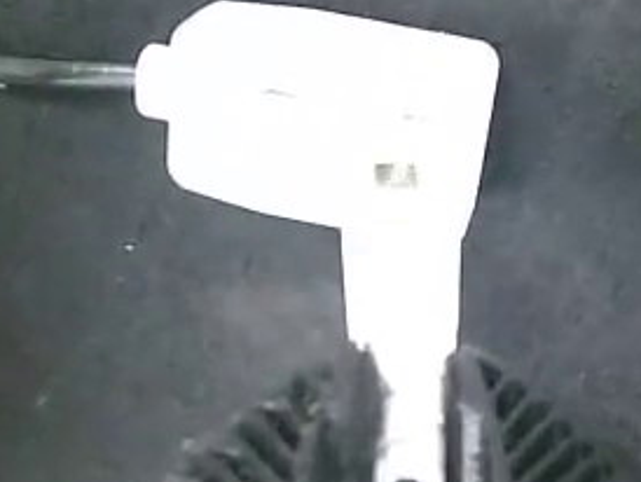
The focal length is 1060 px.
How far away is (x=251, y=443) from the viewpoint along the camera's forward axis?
4.56 inches

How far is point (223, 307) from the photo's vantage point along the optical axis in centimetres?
20.0

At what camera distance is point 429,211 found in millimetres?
143

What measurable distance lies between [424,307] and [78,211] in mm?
80

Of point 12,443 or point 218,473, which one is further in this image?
point 12,443

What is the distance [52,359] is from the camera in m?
0.21

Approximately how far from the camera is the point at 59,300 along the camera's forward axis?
20.6cm

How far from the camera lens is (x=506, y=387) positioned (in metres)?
0.13

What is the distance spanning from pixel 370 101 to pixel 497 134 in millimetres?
36

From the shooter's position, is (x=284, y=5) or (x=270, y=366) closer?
(x=284, y=5)

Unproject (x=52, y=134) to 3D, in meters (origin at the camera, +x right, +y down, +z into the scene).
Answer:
(-0.045, -0.018, 0.191)

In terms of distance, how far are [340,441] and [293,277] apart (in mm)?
76

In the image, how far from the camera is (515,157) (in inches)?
6.99

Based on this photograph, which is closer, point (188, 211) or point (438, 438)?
point (438, 438)

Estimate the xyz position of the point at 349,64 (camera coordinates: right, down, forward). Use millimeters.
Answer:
(4, -25, 151)

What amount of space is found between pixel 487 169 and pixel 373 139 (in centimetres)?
3.9

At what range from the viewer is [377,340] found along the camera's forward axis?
14.1 cm

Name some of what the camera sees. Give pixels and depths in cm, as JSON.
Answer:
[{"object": "white plug", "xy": [403, 307], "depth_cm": 14.1}, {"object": "white outlet block", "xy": [333, 115], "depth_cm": 14.9}]
